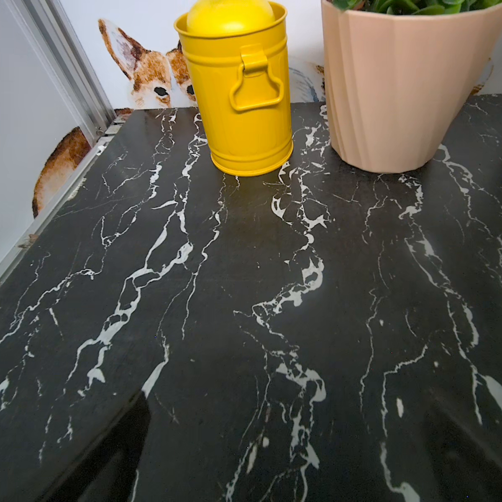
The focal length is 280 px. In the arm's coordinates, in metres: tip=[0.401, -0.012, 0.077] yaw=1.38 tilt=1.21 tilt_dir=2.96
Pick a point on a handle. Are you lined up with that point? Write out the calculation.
Handle: at (254, 65)
Going straight down, the gripper lands at: (293, 443)
Error right in the picture ≈ -0.021 m
Error up in the picture ≈ 0.209 m
Picture right, in the arm's axes = (cos(yaw), sin(yaw)) = (cos(1.38), sin(1.38)) = (0.190, 0.982)
Picture up, in the arm's axes = (-sin(yaw), cos(yaw)) = (-0.982, 0.190)
Move = error right × picture right + error up × picture up = -0.021 × (0.190, 0.982) + 0.209 × (-0.982, 0.190) = (-0.209, 0.019) m
Goal = tip + move = (0.401, -0.012) + (-0.209, 0.019) = (0.192, 0.007) m
Distance to move = √((-0.209)² + 0.019²) = 0.210 m
Lined up (within 0.02 m)? 0.210 ≥ 0.02, so no
